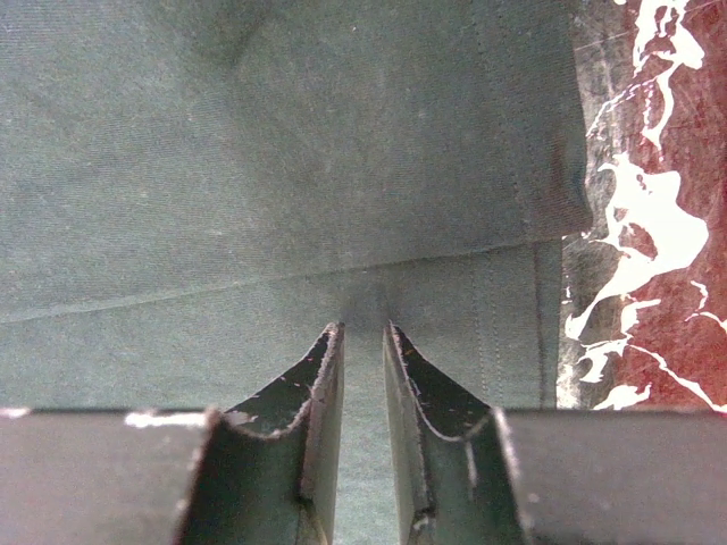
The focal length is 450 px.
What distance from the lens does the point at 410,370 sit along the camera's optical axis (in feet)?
0.338

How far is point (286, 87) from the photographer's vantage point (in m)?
0.126

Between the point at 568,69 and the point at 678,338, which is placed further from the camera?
the point at 678,338

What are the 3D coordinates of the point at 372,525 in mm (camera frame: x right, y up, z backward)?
(2, -116, -207)

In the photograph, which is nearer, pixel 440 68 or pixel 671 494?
pixel 671 494

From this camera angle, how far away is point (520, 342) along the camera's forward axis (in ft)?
0.491

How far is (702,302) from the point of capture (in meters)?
0.133

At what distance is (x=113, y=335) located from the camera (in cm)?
18.0

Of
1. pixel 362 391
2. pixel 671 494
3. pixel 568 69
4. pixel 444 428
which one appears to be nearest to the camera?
pixel 671 494

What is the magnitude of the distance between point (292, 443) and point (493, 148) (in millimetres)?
96

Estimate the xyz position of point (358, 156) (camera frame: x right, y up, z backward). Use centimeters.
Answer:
(-0.3, 3.6, -13.1)

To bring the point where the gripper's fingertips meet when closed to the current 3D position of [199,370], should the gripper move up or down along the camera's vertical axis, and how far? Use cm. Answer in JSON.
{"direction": "down", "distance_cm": 1.9}

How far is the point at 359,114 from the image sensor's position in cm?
12.6

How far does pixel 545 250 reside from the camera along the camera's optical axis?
0.439 feet

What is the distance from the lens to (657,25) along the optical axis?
0.343 ft

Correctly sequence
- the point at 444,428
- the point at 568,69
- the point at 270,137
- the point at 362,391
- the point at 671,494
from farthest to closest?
1. the point at 362,391
2. the point at 270,137
3. the point at 568,69
4. the point at 444,428
5. the point at 671,494

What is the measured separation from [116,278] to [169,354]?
0.037 m

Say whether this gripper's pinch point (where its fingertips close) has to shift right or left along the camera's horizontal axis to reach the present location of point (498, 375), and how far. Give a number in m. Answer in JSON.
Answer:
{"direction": "right", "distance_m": 0.048}

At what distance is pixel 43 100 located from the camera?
14.2cm

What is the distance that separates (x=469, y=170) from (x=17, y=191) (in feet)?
0.516

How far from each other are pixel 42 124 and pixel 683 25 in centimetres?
18.7

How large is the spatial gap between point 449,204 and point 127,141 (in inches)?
4.13

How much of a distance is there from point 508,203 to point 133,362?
161 mm

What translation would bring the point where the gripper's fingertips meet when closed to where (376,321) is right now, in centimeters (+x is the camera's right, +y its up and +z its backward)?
(0.5, 0.4, -0.6)

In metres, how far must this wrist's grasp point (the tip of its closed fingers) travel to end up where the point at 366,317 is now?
0.008

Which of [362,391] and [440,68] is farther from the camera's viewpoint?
[362,391]

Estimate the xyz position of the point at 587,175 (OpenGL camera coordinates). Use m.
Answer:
(0.061, 0.028, -0.122)
